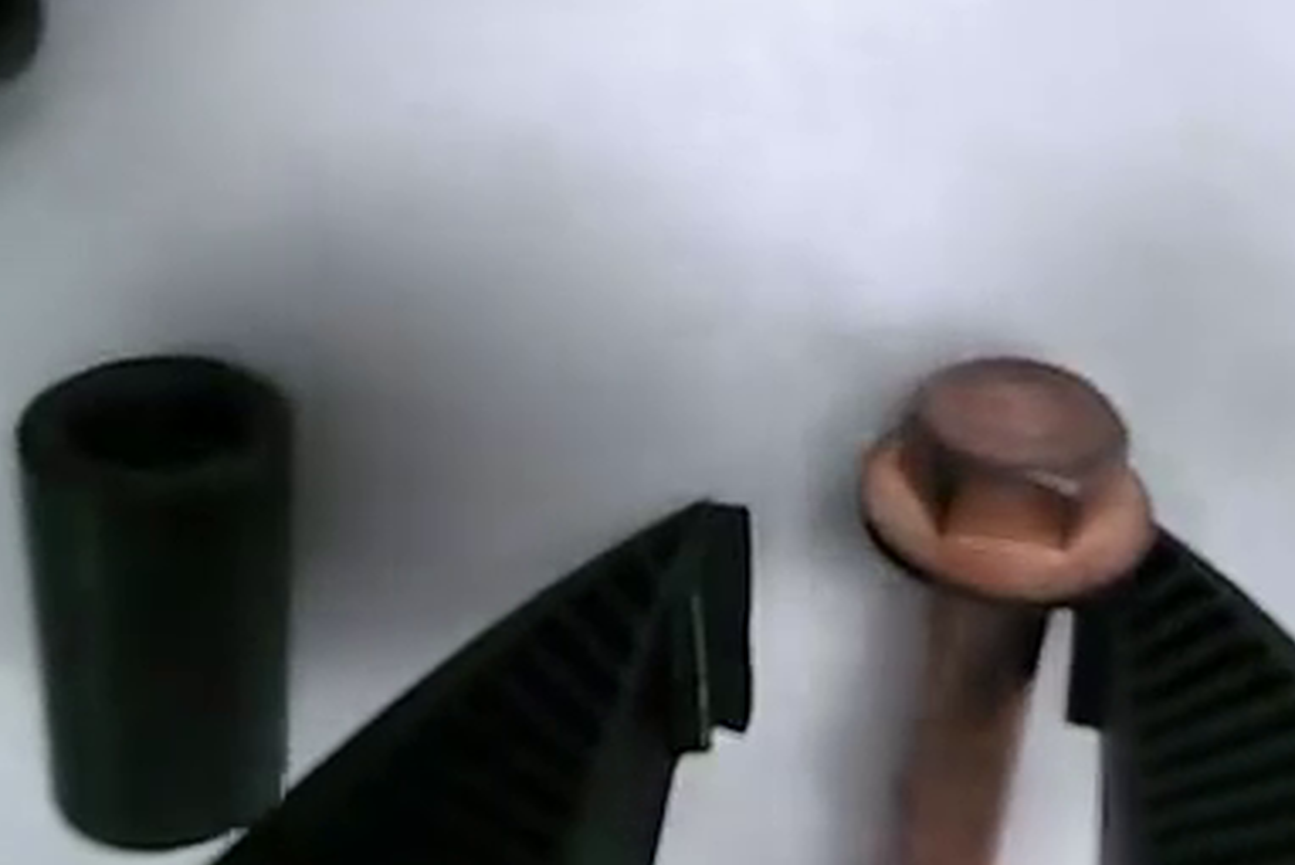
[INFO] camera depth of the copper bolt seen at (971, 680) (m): 0.115
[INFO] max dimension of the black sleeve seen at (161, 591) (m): 0.039
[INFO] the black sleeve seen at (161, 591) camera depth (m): 0.107
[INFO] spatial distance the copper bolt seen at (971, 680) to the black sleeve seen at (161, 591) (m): 0.058
